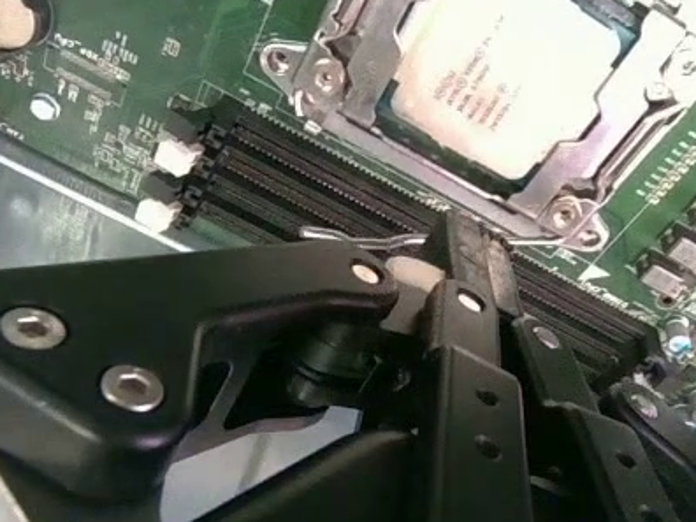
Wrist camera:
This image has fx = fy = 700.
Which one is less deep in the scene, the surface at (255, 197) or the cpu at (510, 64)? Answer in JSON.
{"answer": "cpu at (510, 64)"}
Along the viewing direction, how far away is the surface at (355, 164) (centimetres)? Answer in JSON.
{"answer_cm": 19.3}
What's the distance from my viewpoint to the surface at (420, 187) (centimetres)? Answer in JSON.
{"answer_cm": 19.3}
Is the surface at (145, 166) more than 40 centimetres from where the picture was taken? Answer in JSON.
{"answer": false}
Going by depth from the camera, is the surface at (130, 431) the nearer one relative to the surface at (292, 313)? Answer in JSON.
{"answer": true}
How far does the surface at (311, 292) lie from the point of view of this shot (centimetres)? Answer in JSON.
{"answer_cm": 10.4}
